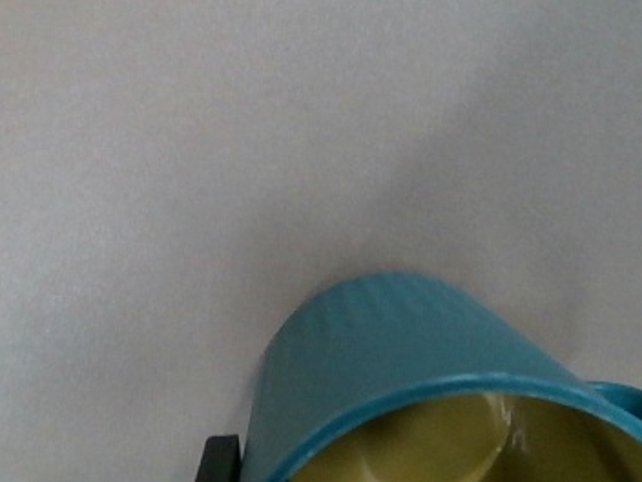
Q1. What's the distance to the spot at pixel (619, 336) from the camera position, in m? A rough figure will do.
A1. 0.21 meters

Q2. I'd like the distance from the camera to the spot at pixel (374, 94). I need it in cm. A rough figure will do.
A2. 19 centimeters

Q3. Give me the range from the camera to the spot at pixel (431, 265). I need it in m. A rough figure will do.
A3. 0.20 meters

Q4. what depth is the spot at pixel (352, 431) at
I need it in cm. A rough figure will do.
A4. 20 centimeters

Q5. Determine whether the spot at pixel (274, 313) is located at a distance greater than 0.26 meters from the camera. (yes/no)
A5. no

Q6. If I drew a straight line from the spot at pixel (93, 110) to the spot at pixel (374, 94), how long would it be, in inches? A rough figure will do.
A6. 3 inches

